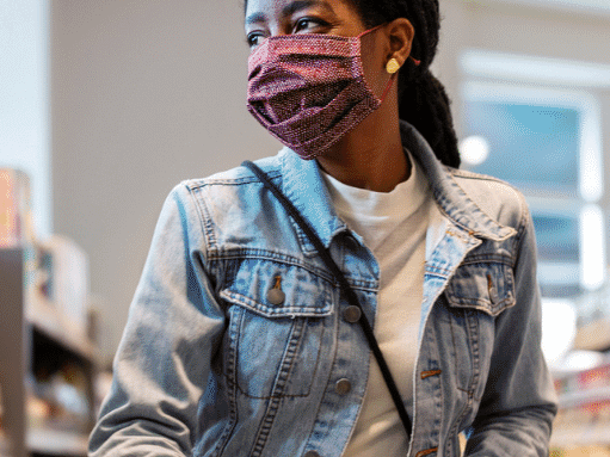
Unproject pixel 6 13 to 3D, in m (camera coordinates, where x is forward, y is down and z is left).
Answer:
(7.56, -1.18, 1.65)

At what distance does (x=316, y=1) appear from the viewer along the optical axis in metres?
1.65

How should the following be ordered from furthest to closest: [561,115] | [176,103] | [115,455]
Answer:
[561,115]
[176,103]
[115,455]

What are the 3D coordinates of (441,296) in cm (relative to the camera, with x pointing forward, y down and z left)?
(167, 9, -17)

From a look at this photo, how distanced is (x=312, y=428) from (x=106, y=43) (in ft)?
23.5

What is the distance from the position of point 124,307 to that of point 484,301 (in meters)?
6.63

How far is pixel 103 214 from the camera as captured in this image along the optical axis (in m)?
8.30

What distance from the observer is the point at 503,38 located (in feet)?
32.1

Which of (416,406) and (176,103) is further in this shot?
(176,103)

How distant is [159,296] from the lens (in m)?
1.59

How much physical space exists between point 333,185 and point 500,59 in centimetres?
833

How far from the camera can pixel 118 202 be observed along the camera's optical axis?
8.34 meters

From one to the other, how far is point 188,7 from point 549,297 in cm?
365

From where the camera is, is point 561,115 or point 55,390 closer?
point 55,390

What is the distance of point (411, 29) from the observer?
1.77 m

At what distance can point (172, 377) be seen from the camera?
1559 millimetres

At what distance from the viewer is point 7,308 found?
12.8 feet

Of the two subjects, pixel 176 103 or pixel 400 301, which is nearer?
pixel 400 301

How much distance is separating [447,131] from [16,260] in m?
2.22

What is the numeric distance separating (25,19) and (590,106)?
15.6 ft

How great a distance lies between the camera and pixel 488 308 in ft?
5.60

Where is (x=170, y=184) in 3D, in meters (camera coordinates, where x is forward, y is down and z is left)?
(8.32, -0.27, 0.83)

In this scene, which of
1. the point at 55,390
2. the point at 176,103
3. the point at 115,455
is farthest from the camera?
the point at 176,103
